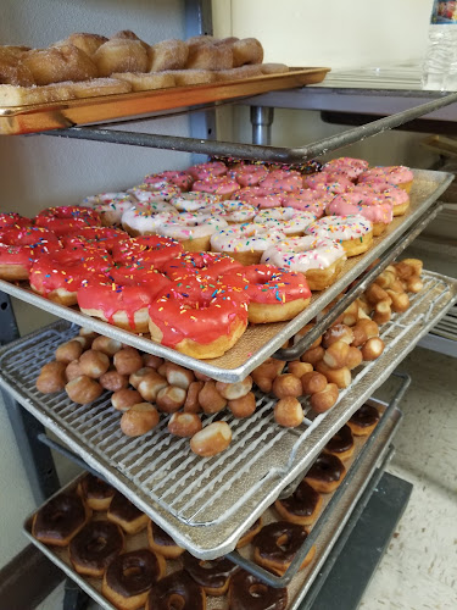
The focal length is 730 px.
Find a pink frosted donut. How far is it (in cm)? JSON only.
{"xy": [363, 209], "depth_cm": 99.2}
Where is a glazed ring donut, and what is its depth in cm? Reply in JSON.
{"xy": [199, 320], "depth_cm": 71.5}
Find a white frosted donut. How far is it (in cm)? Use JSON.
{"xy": [308, 259], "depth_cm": 83.9}
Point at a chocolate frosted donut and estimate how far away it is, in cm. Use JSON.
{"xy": [279, 545], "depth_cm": 93.7}
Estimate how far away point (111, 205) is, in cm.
102.2
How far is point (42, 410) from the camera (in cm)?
87.6
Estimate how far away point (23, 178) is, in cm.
98.4
